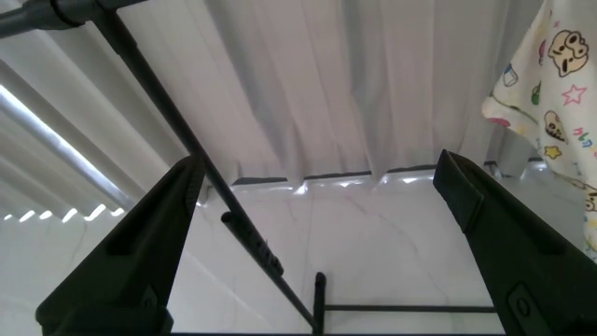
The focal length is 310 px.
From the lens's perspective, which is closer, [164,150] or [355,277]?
[355,277]

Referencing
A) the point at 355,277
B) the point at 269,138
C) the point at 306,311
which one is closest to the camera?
the point at 306,311

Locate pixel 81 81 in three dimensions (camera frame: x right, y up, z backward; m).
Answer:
(-0.792, 0.326, -1.105)

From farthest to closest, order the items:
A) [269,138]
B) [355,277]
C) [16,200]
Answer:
[16,200]
[269,138]
[355,277]

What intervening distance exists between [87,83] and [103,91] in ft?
0.178

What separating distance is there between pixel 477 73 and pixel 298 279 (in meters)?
1.014

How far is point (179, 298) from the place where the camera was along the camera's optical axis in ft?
4.291

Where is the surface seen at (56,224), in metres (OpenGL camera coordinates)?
(-1.469, -0.336, -1.833)

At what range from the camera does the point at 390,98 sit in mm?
1183

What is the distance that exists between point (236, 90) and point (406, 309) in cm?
101.8

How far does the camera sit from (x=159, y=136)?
136.7 cm

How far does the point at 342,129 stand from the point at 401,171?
36.5 centimetres

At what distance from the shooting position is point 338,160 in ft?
4.768

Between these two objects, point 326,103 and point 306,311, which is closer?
point 306,311

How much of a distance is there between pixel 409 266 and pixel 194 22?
1.154 metres

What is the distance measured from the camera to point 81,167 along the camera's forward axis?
4.851 ft

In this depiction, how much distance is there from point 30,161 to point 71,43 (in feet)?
2.791

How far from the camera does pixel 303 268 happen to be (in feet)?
4.117

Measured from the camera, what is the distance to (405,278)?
1.120 m

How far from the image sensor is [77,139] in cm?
133.3

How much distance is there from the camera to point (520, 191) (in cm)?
121.1

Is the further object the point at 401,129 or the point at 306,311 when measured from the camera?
the point at 401,129

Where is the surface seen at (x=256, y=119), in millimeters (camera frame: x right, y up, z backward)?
(-169, 211, -1280)
